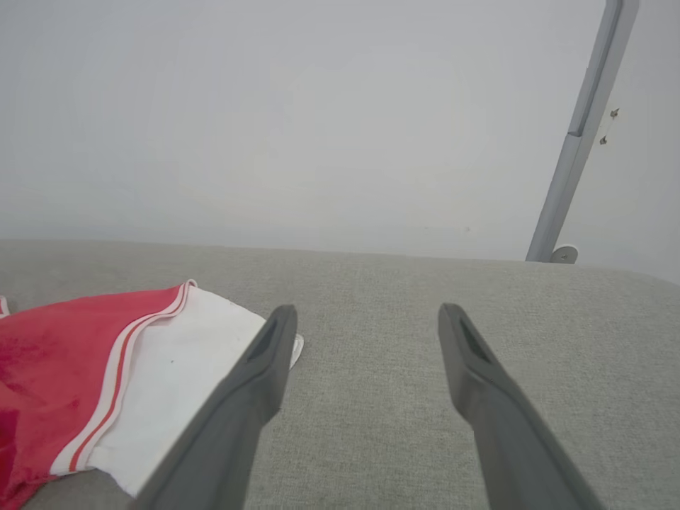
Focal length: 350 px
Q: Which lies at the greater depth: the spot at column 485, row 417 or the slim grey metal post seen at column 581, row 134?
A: the slim grey metal post seen at column 581, row 134
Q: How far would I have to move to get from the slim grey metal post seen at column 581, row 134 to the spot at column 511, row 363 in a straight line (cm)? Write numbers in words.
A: forty-two centimetres
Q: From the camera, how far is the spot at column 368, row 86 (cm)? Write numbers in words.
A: forty-five centimetres
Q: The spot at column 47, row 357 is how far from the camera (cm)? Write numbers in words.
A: twenty-five centimetres
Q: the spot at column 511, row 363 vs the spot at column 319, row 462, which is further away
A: the spot at column 511, row 363
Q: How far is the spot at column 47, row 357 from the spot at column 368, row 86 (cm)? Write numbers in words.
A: forty-three centimetres
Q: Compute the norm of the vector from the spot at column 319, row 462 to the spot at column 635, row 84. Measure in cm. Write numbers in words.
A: sixty centimetres
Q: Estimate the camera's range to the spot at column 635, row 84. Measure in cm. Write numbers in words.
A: forty-five centimetres
